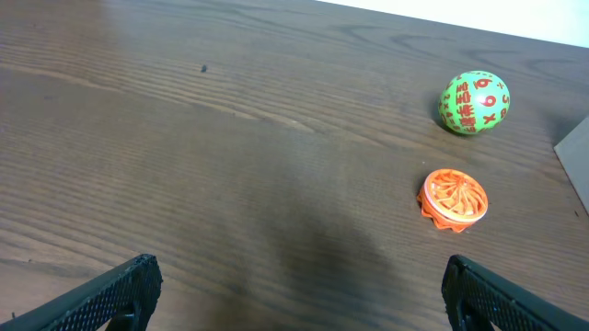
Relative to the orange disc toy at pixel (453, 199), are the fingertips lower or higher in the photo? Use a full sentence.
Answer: The fingertips are lower in the photo.
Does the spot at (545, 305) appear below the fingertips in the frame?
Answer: Yes.
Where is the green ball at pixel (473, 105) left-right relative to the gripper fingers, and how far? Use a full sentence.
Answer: The horizontal offset in the image from the tool tip to the green ball at pixel (473, 105) is 0.173 metres right.
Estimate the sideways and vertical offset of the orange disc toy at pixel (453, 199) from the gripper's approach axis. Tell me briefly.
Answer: Move 0.128 metres right and 0.058 metres down.
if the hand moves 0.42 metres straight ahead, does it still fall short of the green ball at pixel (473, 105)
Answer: no
